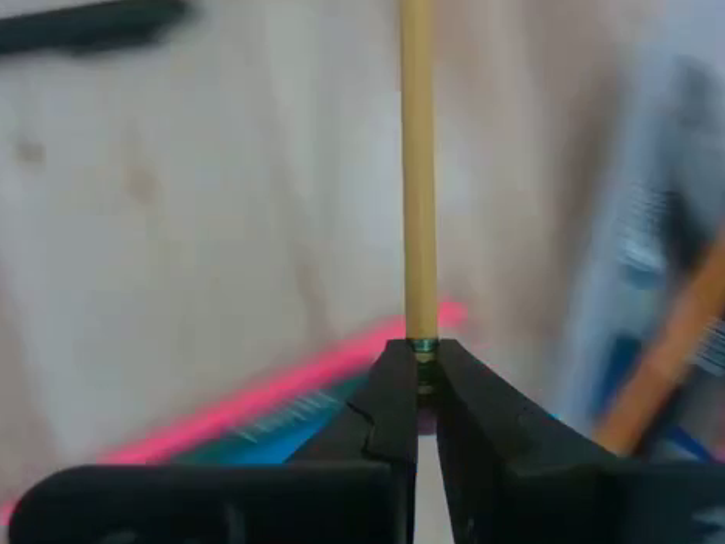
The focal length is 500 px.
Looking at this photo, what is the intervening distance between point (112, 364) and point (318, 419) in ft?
0.226

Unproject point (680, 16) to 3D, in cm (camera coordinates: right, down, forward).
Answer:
(11.9, -9.5, 18.4)

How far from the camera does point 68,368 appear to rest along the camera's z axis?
16.2cm

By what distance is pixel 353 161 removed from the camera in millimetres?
171

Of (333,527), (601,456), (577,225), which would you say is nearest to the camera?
(333,527)

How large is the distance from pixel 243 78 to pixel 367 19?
0.047 metres

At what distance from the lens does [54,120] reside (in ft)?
0.522

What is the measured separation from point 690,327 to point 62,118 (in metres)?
0.216

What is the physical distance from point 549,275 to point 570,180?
35mm

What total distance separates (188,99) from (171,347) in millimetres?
81

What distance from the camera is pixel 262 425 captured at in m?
0.163

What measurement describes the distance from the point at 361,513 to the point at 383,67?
16.2cm

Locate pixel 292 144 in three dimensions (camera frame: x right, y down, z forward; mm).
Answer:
(-23, -42, 168)

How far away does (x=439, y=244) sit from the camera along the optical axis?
176 millimetres

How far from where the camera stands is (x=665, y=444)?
0.544 ft

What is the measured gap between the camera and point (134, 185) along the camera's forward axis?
0.163 metres

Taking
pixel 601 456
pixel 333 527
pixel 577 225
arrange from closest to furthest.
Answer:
pixel 333 527 < pixel 601 456 < pixel 577 225

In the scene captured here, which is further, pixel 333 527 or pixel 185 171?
pixel 185 171

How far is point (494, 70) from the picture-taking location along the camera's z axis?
176 mm

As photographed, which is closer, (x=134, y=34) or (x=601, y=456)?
(x=601, y=456)

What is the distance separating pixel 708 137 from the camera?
17.7cm

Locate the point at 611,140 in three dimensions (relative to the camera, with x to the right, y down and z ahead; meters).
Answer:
(0.091, -0.048, 0.181)
